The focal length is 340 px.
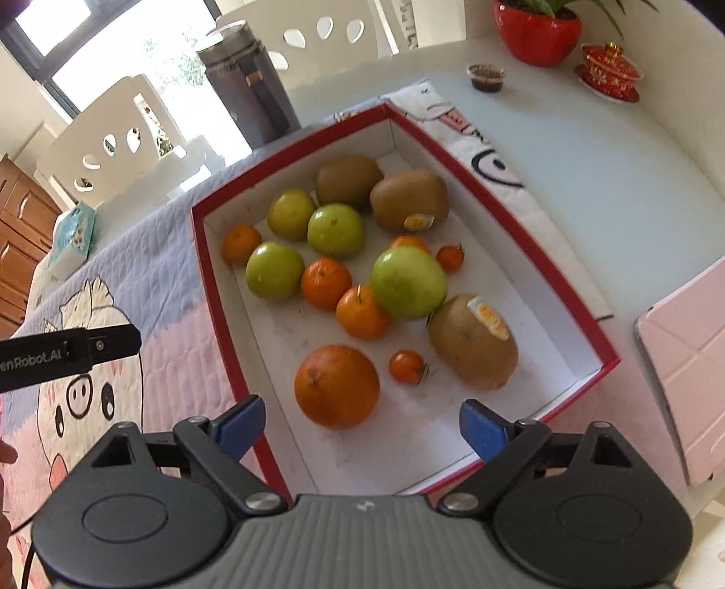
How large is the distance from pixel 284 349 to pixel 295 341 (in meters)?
0.011

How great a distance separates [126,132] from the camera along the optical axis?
1.676 ft

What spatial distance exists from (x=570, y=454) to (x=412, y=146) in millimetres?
300

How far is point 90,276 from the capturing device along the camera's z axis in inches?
15.12

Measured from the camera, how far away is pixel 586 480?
0.054 metres

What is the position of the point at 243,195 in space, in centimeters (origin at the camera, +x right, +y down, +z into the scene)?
(-11.9, -12.4, 30.3)

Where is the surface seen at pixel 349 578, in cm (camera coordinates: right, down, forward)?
(-0.2, 3.7, 3.8)

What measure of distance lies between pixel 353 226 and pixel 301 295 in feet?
0.250

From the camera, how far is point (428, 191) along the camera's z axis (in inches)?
9.85

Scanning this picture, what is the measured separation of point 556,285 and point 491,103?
340 mm

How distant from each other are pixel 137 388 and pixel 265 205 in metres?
0.243

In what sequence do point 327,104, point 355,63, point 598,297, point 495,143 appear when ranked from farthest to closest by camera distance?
point 355,63, point 327,104, point 495,143, point 598,297

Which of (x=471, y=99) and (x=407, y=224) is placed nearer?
(x=407, y=224)

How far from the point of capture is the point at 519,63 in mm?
412

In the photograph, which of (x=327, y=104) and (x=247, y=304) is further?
(x=327, y=104)

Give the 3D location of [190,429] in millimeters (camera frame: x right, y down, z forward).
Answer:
(-47, 29, 79)

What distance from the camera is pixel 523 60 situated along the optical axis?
408 millimetres

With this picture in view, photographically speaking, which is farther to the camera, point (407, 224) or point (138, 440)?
point (407, 224)

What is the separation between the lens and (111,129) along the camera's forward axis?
19.19 inches

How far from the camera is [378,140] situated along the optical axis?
31.9cm

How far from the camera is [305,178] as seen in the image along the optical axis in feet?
1.055

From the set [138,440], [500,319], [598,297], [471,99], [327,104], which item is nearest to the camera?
[138,440]

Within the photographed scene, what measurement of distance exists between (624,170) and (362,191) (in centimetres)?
33.9
